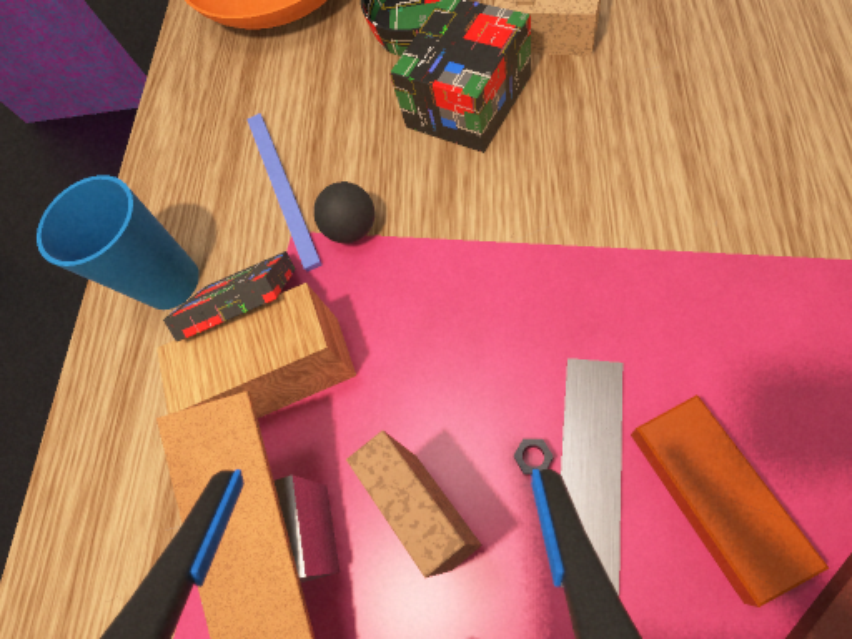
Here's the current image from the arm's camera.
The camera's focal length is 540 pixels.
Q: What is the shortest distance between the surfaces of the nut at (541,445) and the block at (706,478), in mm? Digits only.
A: 46
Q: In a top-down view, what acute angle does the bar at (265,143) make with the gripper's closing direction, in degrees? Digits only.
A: 66
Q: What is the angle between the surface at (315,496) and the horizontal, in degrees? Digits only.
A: 90
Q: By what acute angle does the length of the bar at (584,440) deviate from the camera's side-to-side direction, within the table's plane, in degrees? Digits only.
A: 81
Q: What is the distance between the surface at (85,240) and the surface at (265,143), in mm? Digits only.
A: 154
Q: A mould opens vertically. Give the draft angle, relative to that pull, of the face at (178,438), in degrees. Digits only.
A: 70
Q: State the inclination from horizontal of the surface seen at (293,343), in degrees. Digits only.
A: 0
